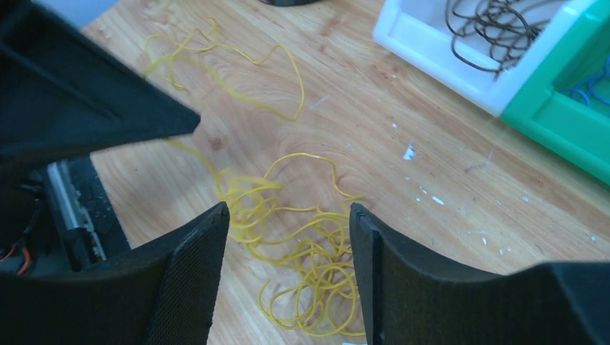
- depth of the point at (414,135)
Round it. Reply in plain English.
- From the viewpoint of this photo, the point at (414,135) is 24 cm away.
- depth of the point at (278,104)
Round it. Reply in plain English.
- From the viewpoint of this photo, the point at (278,104) is 29 cm away.
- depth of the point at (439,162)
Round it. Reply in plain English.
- From the viewpoint of this photo, the point at (439,162) is 23 cm away.
